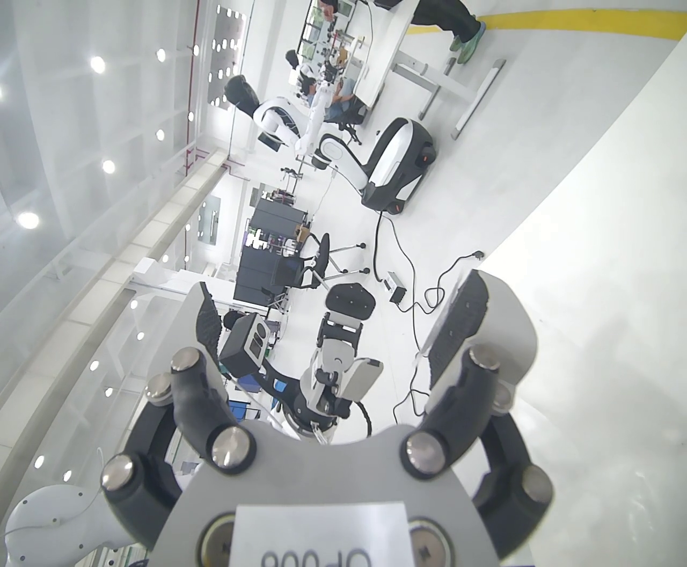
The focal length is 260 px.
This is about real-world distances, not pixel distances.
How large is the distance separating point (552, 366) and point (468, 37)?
2193mm

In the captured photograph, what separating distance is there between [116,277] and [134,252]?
599 millimetres

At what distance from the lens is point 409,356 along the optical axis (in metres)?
1.533

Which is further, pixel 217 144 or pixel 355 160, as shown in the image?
pixel 217 144

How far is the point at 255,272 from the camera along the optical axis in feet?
15.125

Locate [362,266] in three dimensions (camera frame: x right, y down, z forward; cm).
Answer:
(24.7, -8.4, 249.1)

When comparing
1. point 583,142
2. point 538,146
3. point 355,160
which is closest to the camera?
point 583,142

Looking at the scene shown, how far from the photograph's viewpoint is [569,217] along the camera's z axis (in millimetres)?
334

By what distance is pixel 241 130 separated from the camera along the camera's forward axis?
5730mm

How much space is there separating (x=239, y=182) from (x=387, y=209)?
5.135 meters

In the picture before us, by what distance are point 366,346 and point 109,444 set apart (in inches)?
217.89

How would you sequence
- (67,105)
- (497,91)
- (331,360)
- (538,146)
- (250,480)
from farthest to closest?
(67,105), (497,91), (538,146), (331,360), (250,480)

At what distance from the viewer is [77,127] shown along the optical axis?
3.294 meters

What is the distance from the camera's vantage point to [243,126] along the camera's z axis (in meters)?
5.694

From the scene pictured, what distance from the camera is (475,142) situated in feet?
4.658

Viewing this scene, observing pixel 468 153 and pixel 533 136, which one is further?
pixel 468 153

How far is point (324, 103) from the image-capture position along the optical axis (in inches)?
55.71

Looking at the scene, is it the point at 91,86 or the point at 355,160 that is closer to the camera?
the point at 355,160

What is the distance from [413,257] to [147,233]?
18.177 ft

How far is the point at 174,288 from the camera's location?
5023 millimetres

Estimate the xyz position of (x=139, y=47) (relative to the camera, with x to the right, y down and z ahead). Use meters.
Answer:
(-3.130, -3.660, 3.740)

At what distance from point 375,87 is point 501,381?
1.673 m

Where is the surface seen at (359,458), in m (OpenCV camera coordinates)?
(0.005, 0.040, 0.056)
